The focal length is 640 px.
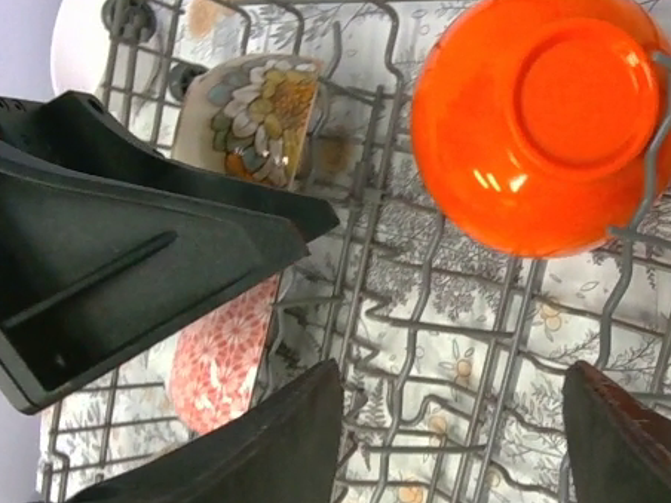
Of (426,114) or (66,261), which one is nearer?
(66,261)

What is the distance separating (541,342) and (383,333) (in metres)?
0.104

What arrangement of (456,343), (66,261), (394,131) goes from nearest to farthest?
1. (66,261)
2. (456,343)
3. (394,131)

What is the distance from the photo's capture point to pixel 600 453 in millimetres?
102

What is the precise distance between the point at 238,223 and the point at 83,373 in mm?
59

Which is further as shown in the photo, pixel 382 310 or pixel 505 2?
pixel 382 310

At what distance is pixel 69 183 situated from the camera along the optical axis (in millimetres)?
186

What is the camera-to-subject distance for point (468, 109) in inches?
8.84

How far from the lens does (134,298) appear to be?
19.5cm

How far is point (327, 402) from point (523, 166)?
12.2 cm

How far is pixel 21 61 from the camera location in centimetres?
75.6

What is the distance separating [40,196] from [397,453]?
24.1 centimetres

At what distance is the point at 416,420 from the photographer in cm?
34.9

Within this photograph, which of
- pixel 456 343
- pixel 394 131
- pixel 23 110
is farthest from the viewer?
pixel 394 131

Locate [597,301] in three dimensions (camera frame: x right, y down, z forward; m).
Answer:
(0.119, 0.023, 0.278)

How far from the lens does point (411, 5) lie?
0.380 metres

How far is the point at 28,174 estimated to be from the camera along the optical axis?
184 millimetres

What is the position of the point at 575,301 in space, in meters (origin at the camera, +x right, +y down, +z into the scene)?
(0.112, 0.023, 0.286)

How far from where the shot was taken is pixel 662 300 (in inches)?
10.05

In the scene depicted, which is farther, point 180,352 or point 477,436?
point 180,352

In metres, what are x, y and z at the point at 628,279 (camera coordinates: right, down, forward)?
(0.111, 0.010, 0.230)

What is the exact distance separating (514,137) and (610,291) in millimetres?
108

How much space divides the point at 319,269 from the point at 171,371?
0.111 meters
